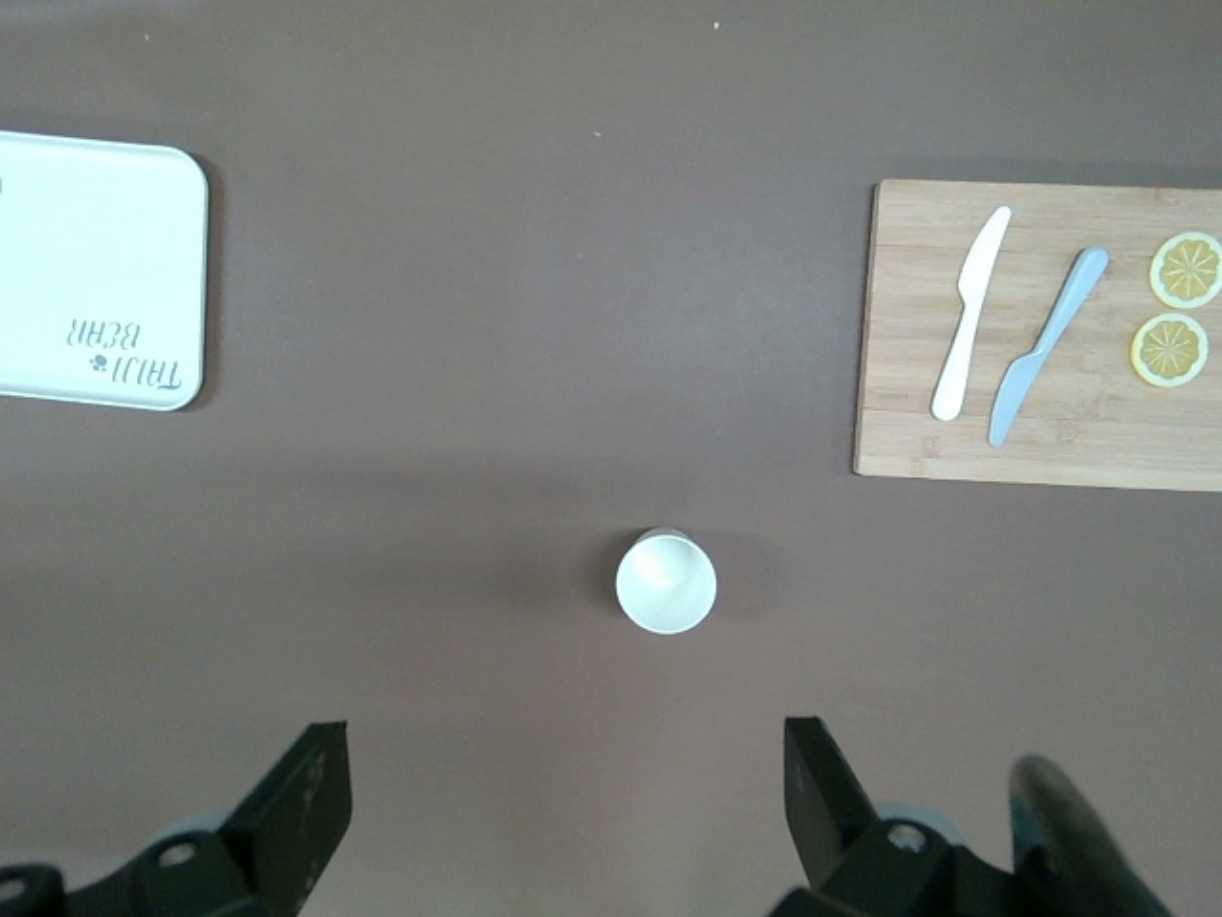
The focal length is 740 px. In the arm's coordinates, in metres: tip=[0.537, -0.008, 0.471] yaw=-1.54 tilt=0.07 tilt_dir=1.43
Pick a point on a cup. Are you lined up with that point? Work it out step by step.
Cup: pixel (669, 577)
Going straight down, the gripper lands at: (634, 473)
Offset right in the picture ~ 0.029 m
Offset up in the picture ~ -0.071 m
Picture right, in the arm's axes = (cos(yaw), sin(yaw)) = (cos(-1.54), sin(-1.54)) = (0.031, -1.000)
Picture up, in the arm's axes = (-sin(yaw), cos(yaw)) = (1.000, 0.031)
Move = offset right * picture right + offset up * picture up = 0.029 * (0.031, -1.000) + (-0.071) * (1.000, 0.031) = (-0.070, -0.031) m
Goal = tip + move = (0.537, -0.008) + (-0.070, -0.031) = (0.467, -0.039) m
Distance to move = sqrt((-0.070)**2 + (-0.031)**2) = 0.077 m
Lined up (within 0.02 m)? 0.077 >= 0.02, so no
